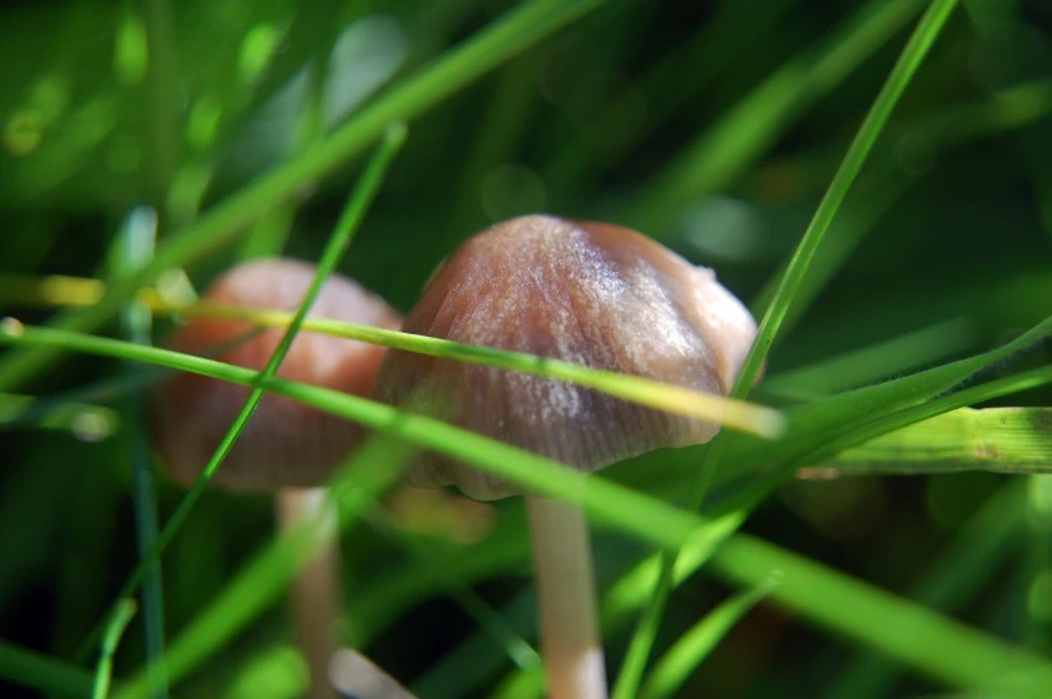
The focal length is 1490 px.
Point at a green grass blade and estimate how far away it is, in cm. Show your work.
Position in the image: (282, 346)
Endpoints: (89, 644), (403, 129)
Size in the image = sqrt((403 - 89)^2 + (644 - 129)^2) = 603 px
Actual size: about 3.4 cm
Distance = focal length * actual size / size in the image = 1490 * 3.4 / 603 = 8.4 cm
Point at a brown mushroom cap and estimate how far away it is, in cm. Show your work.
Position in the image: (565, 324)
Endpoints: (377, 377), (748, 310)
Size in the image = sqrt((748 - 377)^2 + (377 - 310)^2) = 377 px
Actual size: about 2.0 cm
Distance = focal length * actual size / size in the image = 1490 * 2.0 / 377 = 7.9 cm
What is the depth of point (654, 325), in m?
0.08
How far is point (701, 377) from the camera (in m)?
0.08
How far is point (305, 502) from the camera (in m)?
0.11
